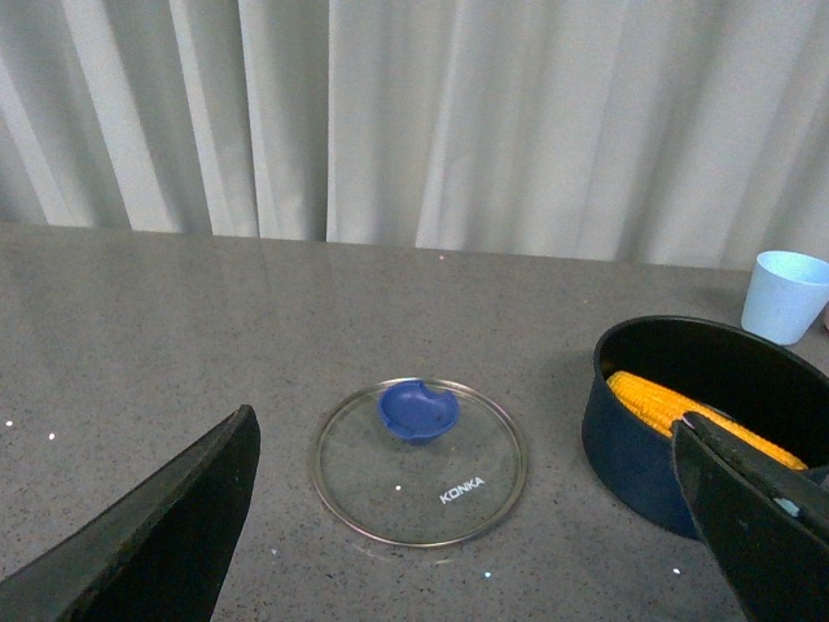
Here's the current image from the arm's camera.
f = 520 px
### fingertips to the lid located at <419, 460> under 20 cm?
no

